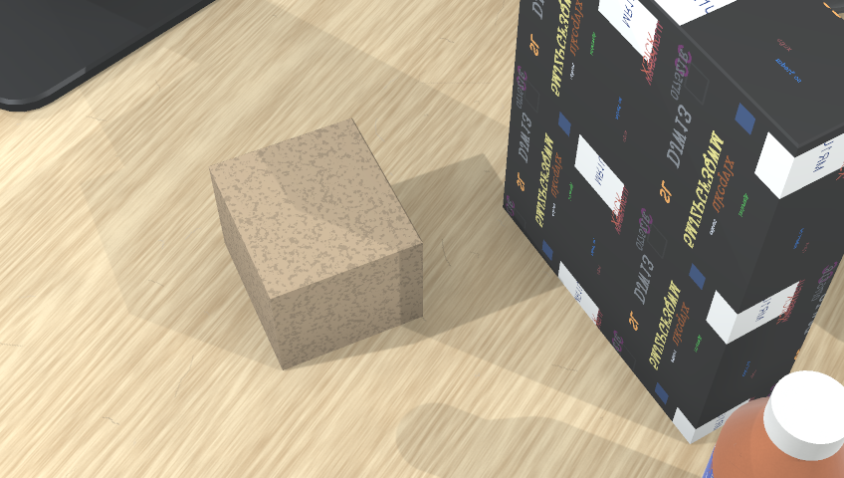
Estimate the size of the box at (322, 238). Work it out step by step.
Actual size ≈ 10.4 cm
Edges: (284, 140), (361, 339)
Size in pixels = √((361 − 284)² + (339 − 140)²) = 213 px
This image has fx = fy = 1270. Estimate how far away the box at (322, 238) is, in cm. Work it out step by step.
Distance = focal length × actual size / size in pixels = 1270 × 10.4 / 213 = 62.0 cm
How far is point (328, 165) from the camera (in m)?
0.611
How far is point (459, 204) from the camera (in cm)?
67.9
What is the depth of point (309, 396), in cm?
60.9
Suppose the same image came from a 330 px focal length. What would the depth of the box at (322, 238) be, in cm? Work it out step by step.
Distance = focal length × actual size / size in pixels = 330 × 10.4 / 213 = 16.1 cm
